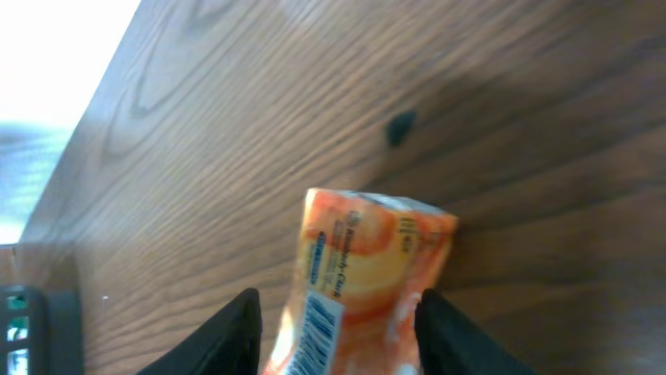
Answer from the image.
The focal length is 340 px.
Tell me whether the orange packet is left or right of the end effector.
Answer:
Right.
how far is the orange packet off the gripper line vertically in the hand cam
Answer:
Up 2.6 centimeters.
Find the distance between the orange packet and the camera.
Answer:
8.2 centimeters.
